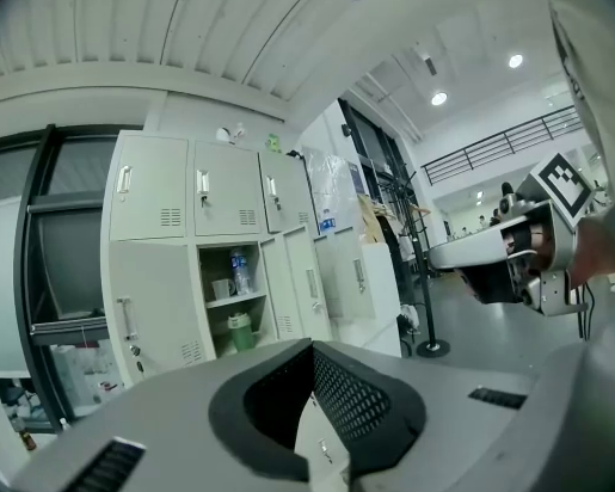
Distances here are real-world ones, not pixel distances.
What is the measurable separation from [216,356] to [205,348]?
0.371ft

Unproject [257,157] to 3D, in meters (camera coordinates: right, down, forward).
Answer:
(-0.243, -0.430, 0.808)

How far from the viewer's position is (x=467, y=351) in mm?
1007

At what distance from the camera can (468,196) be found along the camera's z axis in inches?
166.11

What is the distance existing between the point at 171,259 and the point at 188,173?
0.338 meters

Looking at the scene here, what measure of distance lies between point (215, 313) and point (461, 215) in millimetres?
6428

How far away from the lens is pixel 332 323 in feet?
2.930

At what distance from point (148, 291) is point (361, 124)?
16.605 feet

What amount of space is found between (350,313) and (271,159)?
83.2cm

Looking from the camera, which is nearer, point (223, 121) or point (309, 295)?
point (309, 295)

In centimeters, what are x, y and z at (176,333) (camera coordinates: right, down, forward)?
(-39.0, 25.7, 43.5)

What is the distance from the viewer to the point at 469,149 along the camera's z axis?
3.894 m

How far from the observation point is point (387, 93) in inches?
135.94

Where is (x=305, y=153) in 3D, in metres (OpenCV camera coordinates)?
(-0.017, -0.555, 1.012)

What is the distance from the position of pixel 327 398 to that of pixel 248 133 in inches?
67.50

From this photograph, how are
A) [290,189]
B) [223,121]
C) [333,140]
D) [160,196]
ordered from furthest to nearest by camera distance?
1. [333,140]
2. [223,121]
3. [290,189]
4. [160,196]

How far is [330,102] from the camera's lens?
1.407 m

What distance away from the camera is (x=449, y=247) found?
5.02 inches

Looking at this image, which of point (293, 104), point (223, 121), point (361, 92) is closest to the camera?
point (223, 121)

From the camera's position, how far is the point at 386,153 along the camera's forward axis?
434.4 cm

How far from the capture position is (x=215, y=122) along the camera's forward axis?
1178 mm

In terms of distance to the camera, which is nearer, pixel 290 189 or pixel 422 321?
pixel 290 189

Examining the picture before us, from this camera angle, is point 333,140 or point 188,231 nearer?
point 188,231
